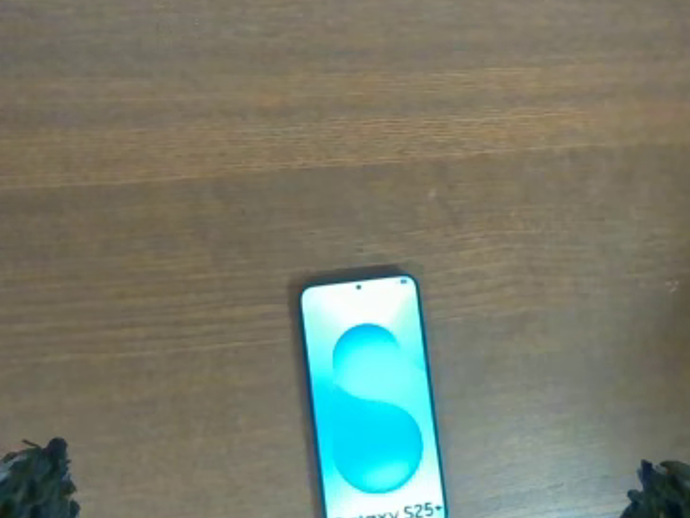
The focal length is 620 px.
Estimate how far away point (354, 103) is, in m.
0.401
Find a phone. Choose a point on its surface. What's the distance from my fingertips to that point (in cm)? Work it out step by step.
Where the fingertips would meet: at (358, 489), depth ≈ 9.5 cm
Phone: at (360, 314), depth ≈ 37.8 cm
Forward = object depth - fingertip depth = 37.8 - 9.5 = 28.3 cm
Right of the fingertips ≈ -0.2 cm
Down from the fingertips ≈ -0.7 cm
Distance = sqrt(forward^2 + right^2 + down^2) = sqrt(28.3^2 + (-0.2)^2 + (-0.7)^2) = 28.3 cm
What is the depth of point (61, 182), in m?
0.364
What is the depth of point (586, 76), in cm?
43.3
